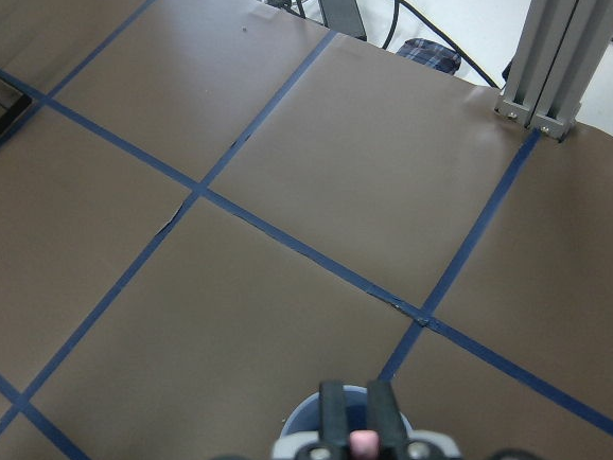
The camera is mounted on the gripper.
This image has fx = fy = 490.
1. What is the depth value of the spot at pixel [478, 167]?
445 millimeters.
2. Next, the distance between the spot at pixel [343, 425] and the spot at pixel [478, 167].
364 millimeters.
3. Estimate the distance between the camera and the spot at pixel [282, 200].
464 millimeters.
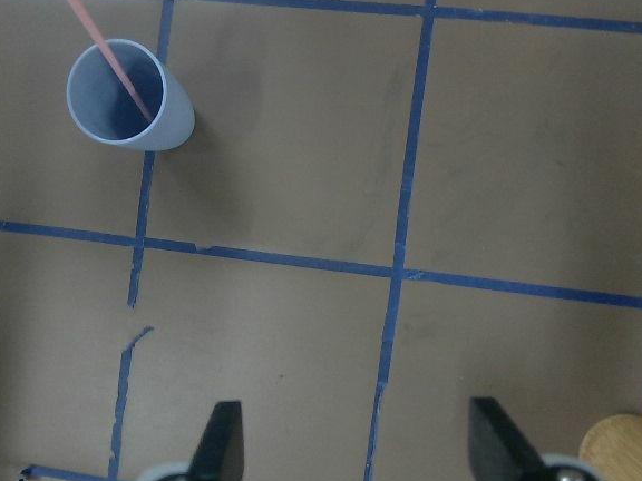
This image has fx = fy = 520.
4. What is the depth value of the spot at pixel [372, 288]?
475 millimeters.
5. Next, the distance between the spot at pixel [326, 101] and the spot at pixel [541, 199].
213 millimeters.
6. Estimate the distance between the camera and the spot at pixel [27, 48].
500 millimeters.
